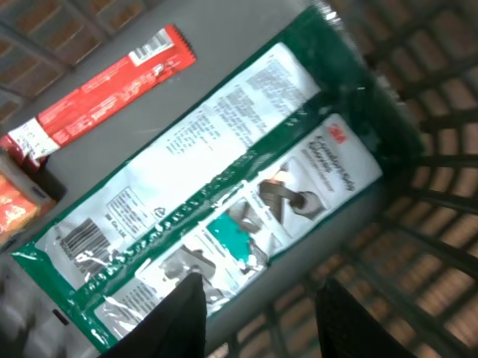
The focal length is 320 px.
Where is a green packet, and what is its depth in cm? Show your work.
Location: (295, 134)
Edge pixels: (74, 321), (372, 74)
Apparent size = sqrt((372 - 74)**2 + (321 - 74)**2) = 387 px
Real size ~ 29.6 cm
Distance = focal length * real size / apparent size = 320 * 29.6 / 387 = 24.5 cm
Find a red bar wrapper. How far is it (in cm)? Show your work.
Location: (164, 56)
Edge pixels: (12, 157), (185, 41)
Apparent size = sqrt((185 - 12)**2 + (157 - 41)**2) = 208 px
Real size ~ 15.7 cm
Distance = focal length * real size / apparent size = 320 * 15.7 / 208 = 24.2 cm
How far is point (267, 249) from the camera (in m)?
0.243
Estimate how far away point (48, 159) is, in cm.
24.8
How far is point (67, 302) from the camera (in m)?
0.246
